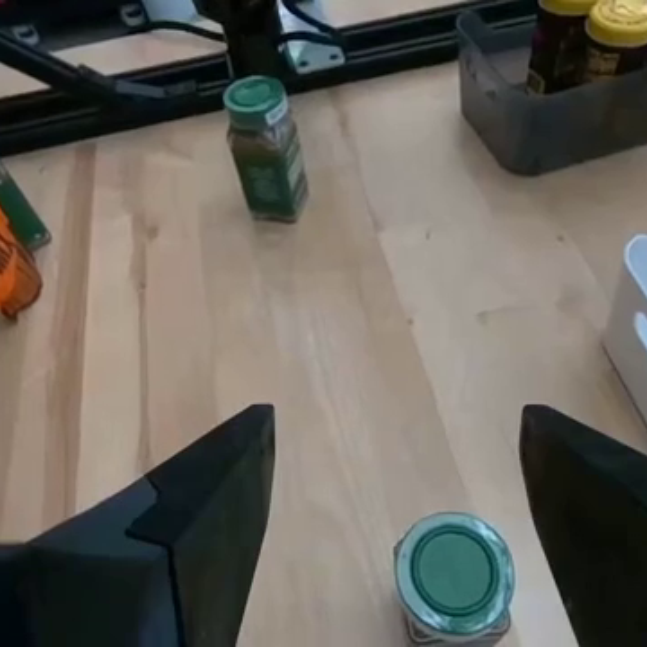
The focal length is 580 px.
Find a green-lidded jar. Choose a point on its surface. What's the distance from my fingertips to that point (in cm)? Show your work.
Where the fingertips would meet: pixel (399, 424), depth ~ 10.9 cm
Green-lidded jar: pixel (453, 576), depth ~ 21.7 cm
Ahead = object depth - fingertip depth = 21.7 - 10.9 = 10.8 cm
Right of the fingertips ~ 3.1 cm
Down from the fingertips ~ 7.5 cm
Straight-line distance = sqrt(ahead**2 + right**2 + down**2) = sqrt(10.8**2 + 3.1**2 + 7.5**2) = 13.5 cm
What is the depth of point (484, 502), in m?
0.337
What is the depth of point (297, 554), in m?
0.330
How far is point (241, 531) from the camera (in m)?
0.083
